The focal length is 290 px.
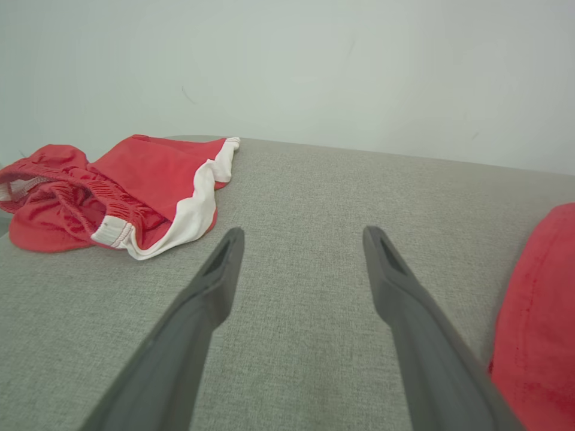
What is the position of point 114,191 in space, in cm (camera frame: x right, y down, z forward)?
(-14.4, -2.0, 24.5)

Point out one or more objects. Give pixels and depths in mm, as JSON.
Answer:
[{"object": "shorts", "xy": [144, 179], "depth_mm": 273}]

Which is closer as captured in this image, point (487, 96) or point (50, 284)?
point (50, 284)

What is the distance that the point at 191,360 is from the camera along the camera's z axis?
0.068 meters

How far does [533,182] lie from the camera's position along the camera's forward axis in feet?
1.162

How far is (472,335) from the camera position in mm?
175

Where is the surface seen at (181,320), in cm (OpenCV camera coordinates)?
(-2.6, 2.6, 7.1)

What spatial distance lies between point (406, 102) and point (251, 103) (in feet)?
0.971

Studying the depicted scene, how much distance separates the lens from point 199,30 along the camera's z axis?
526 mm

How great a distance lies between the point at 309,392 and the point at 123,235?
0.539ft

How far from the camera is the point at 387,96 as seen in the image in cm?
53.5

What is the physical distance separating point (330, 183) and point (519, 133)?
1.529ft

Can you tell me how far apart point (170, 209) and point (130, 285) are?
0.066m

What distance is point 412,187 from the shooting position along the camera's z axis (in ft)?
1.050

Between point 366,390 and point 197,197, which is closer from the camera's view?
point 366,390

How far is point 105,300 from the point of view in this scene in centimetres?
20.0

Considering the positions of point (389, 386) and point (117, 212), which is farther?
point (117, 212)

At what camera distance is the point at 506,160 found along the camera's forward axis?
558 mm
